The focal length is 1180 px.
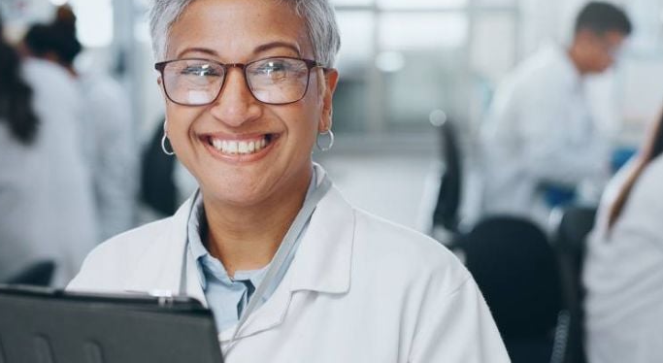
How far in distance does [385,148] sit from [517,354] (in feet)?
21.6

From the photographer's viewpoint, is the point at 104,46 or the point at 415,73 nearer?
the point at 104,46

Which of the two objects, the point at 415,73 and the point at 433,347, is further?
the point at 415,73

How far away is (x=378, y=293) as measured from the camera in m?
1.15

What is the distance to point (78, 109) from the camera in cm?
386

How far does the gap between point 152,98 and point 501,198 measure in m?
3.81

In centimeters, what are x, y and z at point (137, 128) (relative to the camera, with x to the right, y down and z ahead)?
(-105, -29, 637)

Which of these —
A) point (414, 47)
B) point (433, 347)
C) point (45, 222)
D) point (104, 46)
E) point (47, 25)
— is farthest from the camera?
point (414, 47)

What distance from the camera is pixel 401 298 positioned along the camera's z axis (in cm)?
113

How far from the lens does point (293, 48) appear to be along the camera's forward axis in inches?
44.6

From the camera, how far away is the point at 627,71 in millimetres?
7469

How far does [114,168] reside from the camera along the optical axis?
4435 millimetres

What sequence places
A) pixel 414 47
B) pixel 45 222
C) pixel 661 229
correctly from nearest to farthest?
pixel 661 229 < pixel 45 222 < pixel 414 47

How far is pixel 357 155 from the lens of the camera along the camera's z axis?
9.36 m

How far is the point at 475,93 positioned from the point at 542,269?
6486 millimetres

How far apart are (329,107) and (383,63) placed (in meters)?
8.28

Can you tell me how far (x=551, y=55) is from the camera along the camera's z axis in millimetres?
4471

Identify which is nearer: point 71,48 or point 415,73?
point 71,48

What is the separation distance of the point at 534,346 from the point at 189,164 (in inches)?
74.0

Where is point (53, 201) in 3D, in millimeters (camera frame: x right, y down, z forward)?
(-819, 58, 3455)

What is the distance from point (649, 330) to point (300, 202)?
1396mm

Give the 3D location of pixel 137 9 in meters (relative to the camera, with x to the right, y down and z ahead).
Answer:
(-1.08, -0.96, 6.57)

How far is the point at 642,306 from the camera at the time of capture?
8.07 feet
